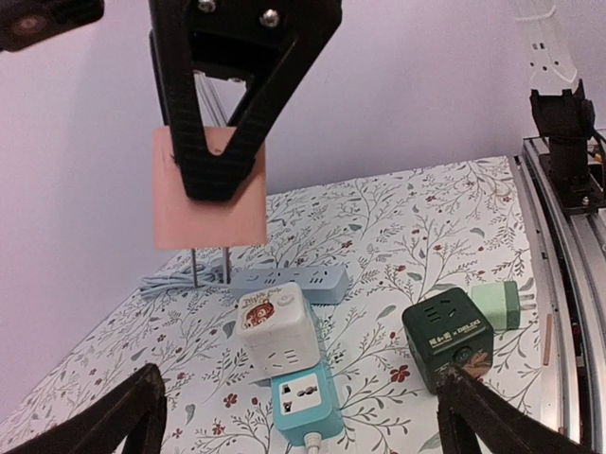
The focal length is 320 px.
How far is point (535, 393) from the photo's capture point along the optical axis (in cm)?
17.2

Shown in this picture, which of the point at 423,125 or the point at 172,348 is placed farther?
the point at 423,125

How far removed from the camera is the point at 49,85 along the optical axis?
484mm

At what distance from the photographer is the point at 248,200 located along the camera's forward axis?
0.109m

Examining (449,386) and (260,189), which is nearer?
(449,386)

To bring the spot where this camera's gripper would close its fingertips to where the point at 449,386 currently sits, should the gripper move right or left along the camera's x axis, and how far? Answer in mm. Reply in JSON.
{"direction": "right", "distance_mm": 46}

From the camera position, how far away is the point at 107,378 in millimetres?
381

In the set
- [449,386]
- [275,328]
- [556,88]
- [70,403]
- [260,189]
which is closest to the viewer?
[449,386]

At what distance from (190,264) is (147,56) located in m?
0.536

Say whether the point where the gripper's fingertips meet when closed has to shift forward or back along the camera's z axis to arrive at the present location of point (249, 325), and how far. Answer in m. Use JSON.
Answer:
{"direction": "forward", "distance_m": 0.147}

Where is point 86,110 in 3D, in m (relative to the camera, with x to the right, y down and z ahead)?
(-0.456, -0.239, 0.560)

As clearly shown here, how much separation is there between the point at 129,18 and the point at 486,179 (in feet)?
2.915

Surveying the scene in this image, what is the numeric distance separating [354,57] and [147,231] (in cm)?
59.7

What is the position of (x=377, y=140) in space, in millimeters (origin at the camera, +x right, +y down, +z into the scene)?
(177, -187, 713)

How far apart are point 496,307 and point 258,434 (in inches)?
9.17

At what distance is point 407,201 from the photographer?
20.64 inches

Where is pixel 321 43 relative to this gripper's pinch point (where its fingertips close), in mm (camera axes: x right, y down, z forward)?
(7, -110, 1)

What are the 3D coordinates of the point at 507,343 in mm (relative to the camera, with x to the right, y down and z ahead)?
(177, 104, 223)

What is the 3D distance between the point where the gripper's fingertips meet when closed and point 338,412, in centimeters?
16.7

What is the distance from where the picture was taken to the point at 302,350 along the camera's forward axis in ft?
0.803

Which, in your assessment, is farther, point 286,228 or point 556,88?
point 286,228

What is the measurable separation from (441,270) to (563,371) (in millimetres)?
180

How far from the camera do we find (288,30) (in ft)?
0.301

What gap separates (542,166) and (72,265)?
87.2cm

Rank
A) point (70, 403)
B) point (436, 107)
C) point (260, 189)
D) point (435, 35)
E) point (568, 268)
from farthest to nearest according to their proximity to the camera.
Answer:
point (436, 107)
point (435, 35)
point (70, 403)
point (568, 268)
point (260, 189)

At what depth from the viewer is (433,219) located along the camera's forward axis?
44.3 centimetres

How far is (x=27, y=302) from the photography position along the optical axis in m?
0.436
